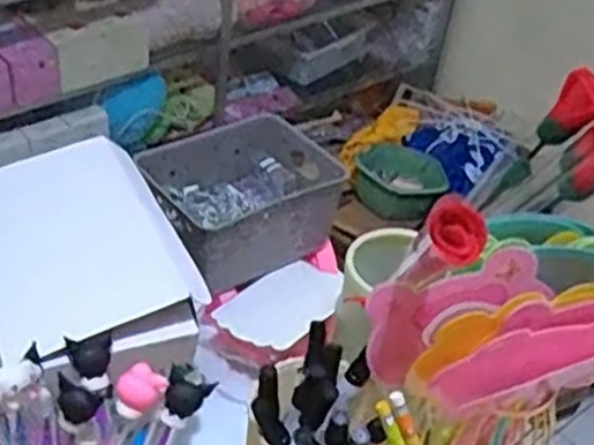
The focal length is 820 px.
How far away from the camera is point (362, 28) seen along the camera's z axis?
6.514 feet

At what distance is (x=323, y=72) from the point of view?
202.8cm

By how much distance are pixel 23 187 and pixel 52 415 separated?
7.57 inches

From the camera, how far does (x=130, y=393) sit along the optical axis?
0.403m

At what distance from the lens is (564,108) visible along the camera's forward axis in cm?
49.2

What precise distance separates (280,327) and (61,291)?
15.8 cm

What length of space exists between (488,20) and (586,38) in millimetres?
236

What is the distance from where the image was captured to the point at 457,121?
6.586 ft

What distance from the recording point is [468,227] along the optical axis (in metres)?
0.358

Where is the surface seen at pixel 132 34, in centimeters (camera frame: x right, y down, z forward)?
(-29.6, -33.7, 146.5)

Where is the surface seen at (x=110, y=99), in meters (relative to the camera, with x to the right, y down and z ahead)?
(-0.352, -0.231, 1.529)

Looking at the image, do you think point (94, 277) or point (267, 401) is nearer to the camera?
point (267, 401)

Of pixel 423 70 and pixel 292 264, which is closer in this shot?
pixel 292 264

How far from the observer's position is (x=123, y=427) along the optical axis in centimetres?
41.2

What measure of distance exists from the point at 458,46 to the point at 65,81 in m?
1.131

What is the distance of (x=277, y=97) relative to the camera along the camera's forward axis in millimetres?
1946

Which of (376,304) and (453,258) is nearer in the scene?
(453,258)

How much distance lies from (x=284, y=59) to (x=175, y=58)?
1.302 feet

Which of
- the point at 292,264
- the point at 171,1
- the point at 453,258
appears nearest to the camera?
the point at 453,258

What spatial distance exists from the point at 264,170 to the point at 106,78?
2.875 ft

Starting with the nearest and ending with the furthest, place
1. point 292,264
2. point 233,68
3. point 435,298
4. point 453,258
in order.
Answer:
point 453,258 → point 435,298 → point 292,264 → point 233,68

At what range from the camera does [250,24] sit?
5.649ft

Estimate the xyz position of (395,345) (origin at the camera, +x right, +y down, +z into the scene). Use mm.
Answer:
(56, 71, 472)
